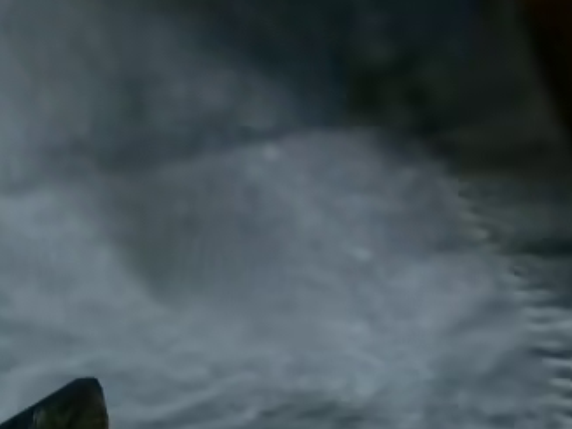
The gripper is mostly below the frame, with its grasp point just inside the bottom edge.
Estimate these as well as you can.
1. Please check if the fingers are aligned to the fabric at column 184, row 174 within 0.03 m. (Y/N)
N
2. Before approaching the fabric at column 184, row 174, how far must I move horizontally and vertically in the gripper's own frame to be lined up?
0.026 m left / 0.038 m up
